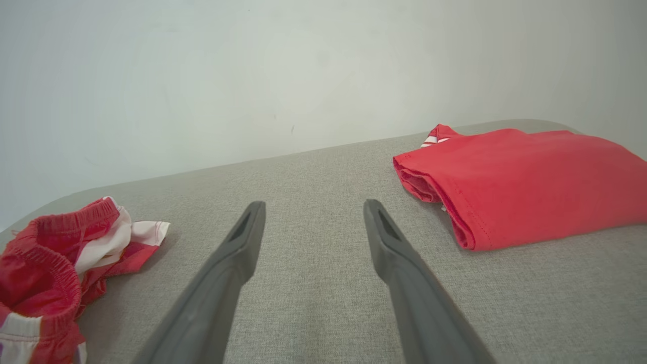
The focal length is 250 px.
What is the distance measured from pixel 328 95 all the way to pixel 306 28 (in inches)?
5.14

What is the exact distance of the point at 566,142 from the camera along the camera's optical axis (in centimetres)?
24.2

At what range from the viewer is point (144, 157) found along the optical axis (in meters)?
0.639

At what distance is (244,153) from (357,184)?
41.3 cm

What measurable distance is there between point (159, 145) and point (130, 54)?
206 mm

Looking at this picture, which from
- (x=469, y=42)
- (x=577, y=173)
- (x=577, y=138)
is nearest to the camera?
(x=577, y=173)

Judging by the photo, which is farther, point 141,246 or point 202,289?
point 141,246

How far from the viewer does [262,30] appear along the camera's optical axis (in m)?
0.484

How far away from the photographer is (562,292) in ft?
0.517

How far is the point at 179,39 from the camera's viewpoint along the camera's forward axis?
498mm

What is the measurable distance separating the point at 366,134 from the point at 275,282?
0.460 meters

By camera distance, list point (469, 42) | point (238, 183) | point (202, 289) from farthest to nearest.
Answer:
point (469, 42) > point (238, 183) > point (202, 289)

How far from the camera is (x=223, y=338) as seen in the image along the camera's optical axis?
6.6cm

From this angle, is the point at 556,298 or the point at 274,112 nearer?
the point at 556,298

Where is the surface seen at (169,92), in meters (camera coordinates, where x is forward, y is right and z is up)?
(0.553, -0.349, 0.247)

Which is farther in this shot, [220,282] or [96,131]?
[96,131]

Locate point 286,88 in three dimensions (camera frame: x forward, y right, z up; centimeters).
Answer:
(53.9, -8.0, 24.7)

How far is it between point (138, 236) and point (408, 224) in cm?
27.4

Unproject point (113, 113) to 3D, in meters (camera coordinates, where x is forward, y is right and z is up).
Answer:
(0.583, -0.507, 0.213)

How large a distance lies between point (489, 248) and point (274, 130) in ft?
1.685

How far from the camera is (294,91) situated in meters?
0.541

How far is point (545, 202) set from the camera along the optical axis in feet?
0.643

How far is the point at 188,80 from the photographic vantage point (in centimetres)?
53.9
